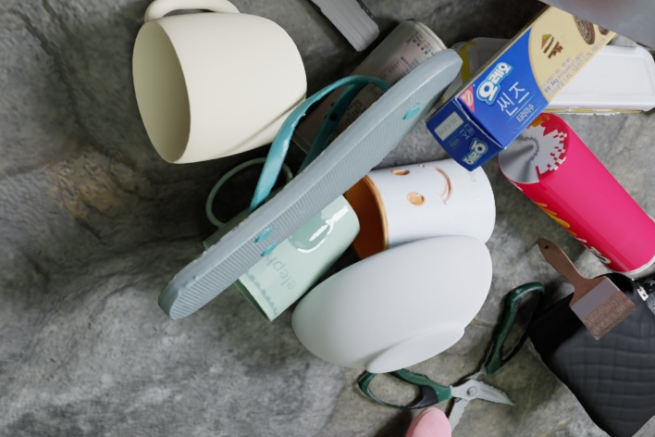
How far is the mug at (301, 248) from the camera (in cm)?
66.9
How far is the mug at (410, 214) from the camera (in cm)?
71.9
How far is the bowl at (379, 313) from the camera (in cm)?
71.0
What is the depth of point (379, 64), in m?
0.64
